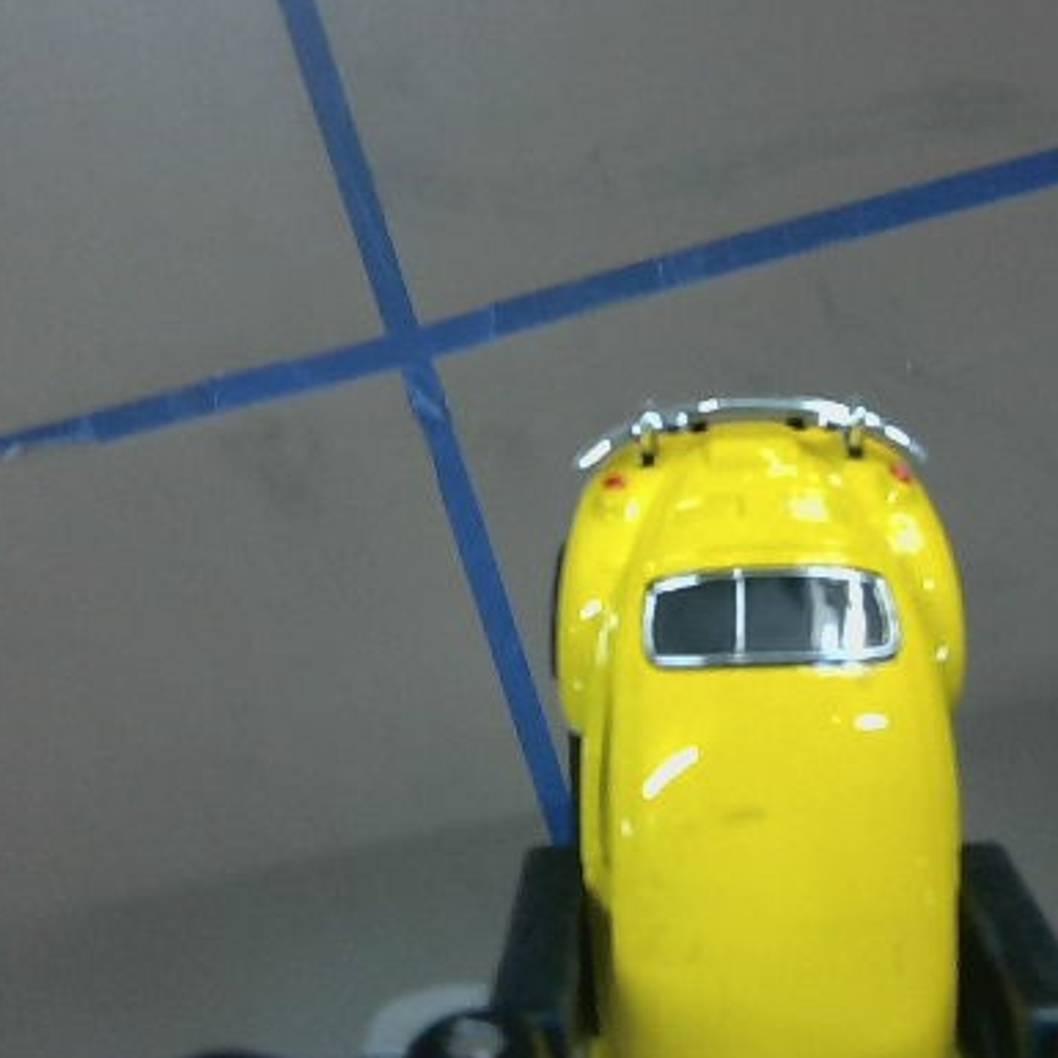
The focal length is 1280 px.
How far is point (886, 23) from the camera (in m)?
0.343
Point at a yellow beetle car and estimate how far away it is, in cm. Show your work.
Position in the image: (759, 614)
Endpoints: (576, 757), (955, 755)
Span in pixels = √((955 - 576)² + (757 - 755)²) = 379 px
True span ≈ 4.0 cm
Depth = focal length · true span / span in pixels = 1280 · 4.0 / 379 = 13.5 cm
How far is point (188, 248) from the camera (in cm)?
37.2
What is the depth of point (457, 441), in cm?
37.7
